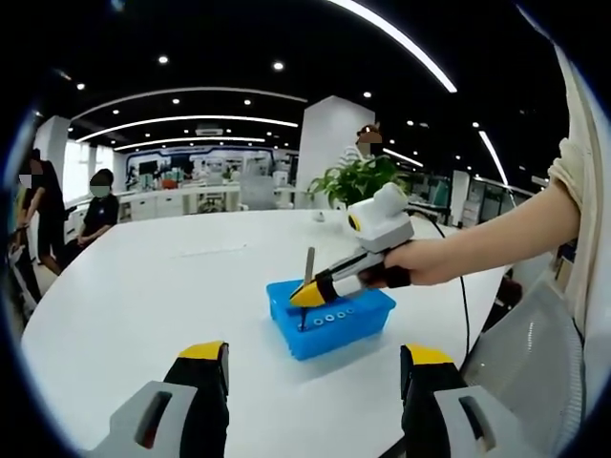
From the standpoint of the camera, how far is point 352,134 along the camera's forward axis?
2.886 meters

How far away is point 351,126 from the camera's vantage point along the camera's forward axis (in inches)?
111.79

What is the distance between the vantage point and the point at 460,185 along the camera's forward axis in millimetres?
4212

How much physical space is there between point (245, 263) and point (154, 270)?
9.65 inches

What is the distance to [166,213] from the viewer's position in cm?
195.0

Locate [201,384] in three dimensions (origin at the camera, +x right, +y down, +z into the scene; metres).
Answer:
(-0.047, 0.055, 0.059)

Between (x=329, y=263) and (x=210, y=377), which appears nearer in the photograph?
(x=210, y=377)

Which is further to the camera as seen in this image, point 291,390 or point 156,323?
point 156,323

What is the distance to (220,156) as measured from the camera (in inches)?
176.42

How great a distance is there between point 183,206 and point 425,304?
2704mm

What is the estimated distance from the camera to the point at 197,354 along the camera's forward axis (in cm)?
8.0

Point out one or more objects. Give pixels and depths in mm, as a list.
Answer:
- container (334, 329): 233 mm

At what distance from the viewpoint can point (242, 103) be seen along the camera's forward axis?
332.0 centimetres

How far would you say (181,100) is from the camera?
253.0cm

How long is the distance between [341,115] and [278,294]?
3.296m

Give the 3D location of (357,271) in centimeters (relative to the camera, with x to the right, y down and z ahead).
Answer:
(4.7, 2.7, 23.4)

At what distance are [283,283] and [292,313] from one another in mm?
53

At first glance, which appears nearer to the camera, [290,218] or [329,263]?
[329,263]
